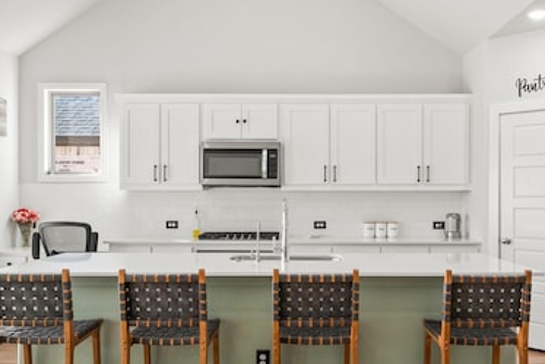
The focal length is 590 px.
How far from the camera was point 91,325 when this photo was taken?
124 inches

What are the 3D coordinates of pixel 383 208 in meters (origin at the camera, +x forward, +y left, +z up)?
(6.00, -1.14, -0.27)

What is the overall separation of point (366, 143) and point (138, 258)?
9.28 ft

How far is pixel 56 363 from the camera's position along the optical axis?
134 inches

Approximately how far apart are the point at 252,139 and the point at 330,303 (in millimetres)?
3077

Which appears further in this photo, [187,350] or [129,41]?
[129,41]

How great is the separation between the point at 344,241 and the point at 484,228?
128 cm

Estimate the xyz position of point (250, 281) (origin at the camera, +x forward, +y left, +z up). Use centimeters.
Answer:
(336, 12, -57)

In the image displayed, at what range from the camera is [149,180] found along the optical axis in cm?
577

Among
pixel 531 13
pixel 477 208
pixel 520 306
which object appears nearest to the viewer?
pixel 520 306

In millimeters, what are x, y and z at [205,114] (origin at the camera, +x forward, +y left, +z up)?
(5749, 643, 644)

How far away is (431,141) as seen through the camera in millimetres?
5676

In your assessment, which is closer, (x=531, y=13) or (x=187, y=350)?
(x=187, y=350)

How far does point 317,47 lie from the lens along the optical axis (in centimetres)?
610

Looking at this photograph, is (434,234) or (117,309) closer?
(117,309)

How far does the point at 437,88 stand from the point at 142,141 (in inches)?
118

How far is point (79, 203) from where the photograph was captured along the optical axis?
20.1ft

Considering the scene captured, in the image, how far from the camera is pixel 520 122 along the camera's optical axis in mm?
5046

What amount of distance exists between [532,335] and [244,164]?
117 inches

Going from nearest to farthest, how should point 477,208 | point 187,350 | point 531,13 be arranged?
point 187,350, point 531,13, point 477,208

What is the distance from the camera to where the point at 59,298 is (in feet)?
9.49

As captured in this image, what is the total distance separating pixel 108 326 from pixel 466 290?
1.99 metres

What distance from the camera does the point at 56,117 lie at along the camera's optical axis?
6.23 m
